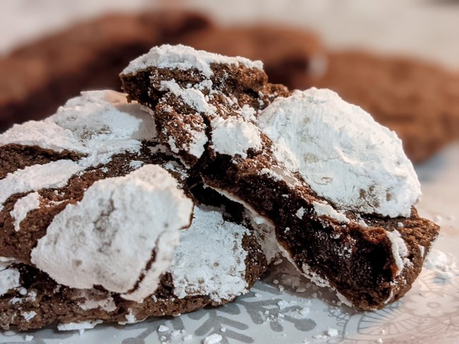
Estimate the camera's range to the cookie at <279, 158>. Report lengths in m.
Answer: 0.141 m
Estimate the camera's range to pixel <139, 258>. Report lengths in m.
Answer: 0.125 m
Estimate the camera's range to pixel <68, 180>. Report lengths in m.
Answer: 0.140 m
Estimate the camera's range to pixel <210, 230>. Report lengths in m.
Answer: 0.143 m
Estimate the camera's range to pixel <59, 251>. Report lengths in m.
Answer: 0.128 m
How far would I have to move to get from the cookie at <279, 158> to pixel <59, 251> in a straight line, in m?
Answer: 0.040 m
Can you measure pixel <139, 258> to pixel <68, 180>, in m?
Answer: 0.024 m
